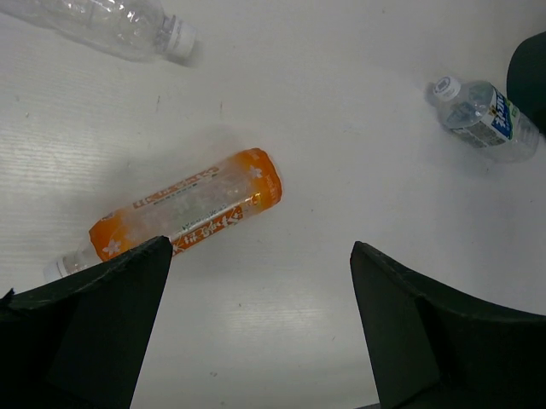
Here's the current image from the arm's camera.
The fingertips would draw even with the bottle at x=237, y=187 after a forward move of 12.6cm.
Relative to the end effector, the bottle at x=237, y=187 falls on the left.
